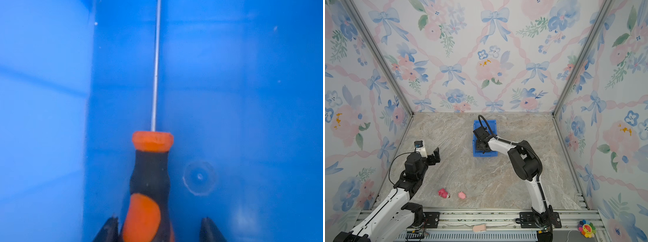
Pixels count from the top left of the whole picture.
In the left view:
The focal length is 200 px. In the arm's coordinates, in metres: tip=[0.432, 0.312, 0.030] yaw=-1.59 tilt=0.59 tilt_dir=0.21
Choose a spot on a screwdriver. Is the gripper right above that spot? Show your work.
Screwdriver: pixel (150, 184)
Spot straight below the gripper: (159, 228)
Error right in the picture ≈ -0.002 m
Error up in the picture ≈ 0.022 m
Picture right, in the arm's axes = (cos(yaw), sin(yaw)) = (cos(-1.59), sin(-1.59)) = (-0.019, -1.000)
Picture up, in the arm's axes = (-sin(yaw), cos(yaw)) = (1.000, -0.019)
Move = error right × picture right + error up × picture up = -0.002 × (-0.019, -1.000) + 0.022 × (1.000, -0.019) = (0.022, 0.002) m
New position = tip + move = (0.432, 0.312) + (0.022, 0.002) = (0.454, 0.314) m
Distance to move = √(0.022² + 0.002²) = 0.022 m
Lined up (within 0.02 m)? 0.022 ≥ 0.02, so no
